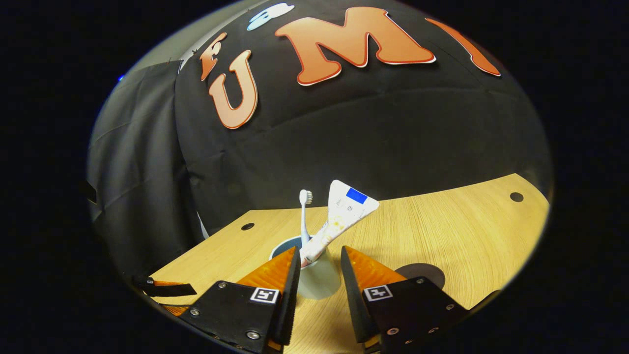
**Question:** Pick the farther one: pixel (x=421, y=96) or pixel (x=234, y=164).
**Answer:** pixel (x=234, y=164)

**Question:** For pixel (x=246, y=224) and pixel (x=383, y=126), which is farther from the camera?
**Answer:** pixel (x=246, y=224)

**Question:** If I'm looking through this camera, how far away is pixel (x=299, y=174)? I need it in cm. Digits only.
**Answer:** 47.4

